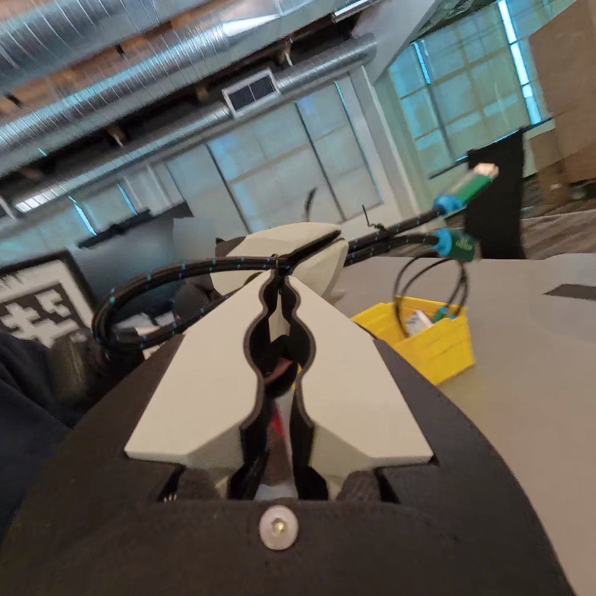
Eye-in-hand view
**Question:** What is the distance between the camera and the yellow bin at (433, 343)? Roughly is fine.
**Answer:** around 0.51 m

**Question:** Looking at this photo, is the spot at pixel (72, 244) or the grey table at (557, 443) farther from where the picture was taken?
**Answer:** the spot at pixel (72, 244)

**Question:** depth from camera for the spot at pixel (153, 569)
Roughly is fine.
**Answer:** around 0.04 m

**Question:** If you stretched a string from the yellow bin at (433, 343) straight to the spot at pixel (153, 569), how long would it be? Roughly is fine.
**Answer:** around 0.52 m

**Question:** Is the spot at pixel (403, 135) set back farther from the camera than the spot at pixel (70, 76)? (yes/no)
**Answer:** yes

**Question:** Please determine how far apart the spot at pixel (469, 244) and the grey table at (557, 443) are. Roughly is fine.
**Answer:** around 0.29 m

**Question:** How much distance separates the camera from the spot at pixel (387, 312)? Roughly is fine.
**Answer:** around 0.71 m

